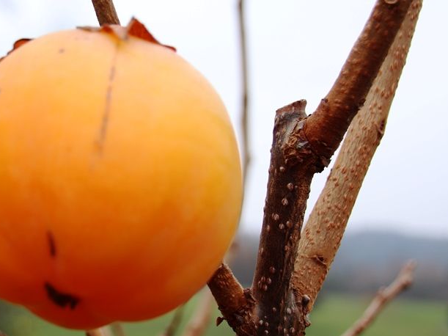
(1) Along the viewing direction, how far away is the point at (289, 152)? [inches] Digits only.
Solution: 12.0
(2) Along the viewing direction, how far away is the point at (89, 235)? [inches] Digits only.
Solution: 9.5
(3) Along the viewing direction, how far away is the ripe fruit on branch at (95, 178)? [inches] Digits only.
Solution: 9.4
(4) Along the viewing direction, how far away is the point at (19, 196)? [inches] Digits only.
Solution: 9.6
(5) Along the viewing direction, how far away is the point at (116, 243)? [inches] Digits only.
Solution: 9.6
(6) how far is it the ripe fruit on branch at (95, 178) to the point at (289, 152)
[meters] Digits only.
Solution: 0.087
